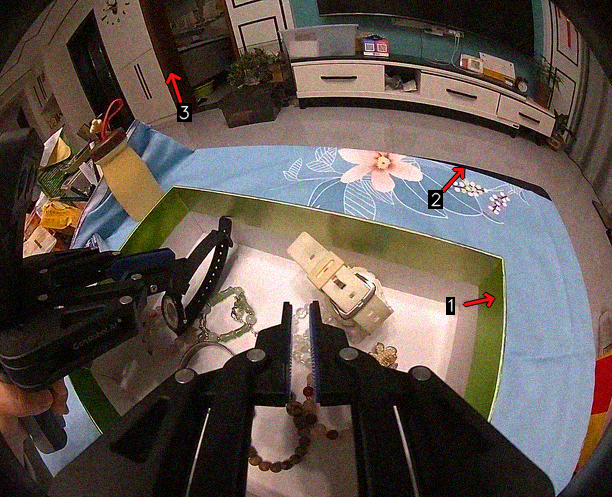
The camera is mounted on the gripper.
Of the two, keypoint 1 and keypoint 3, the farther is keypoint 3.
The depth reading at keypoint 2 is 252 millimeters.
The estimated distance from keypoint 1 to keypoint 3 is 2763 millimeters.
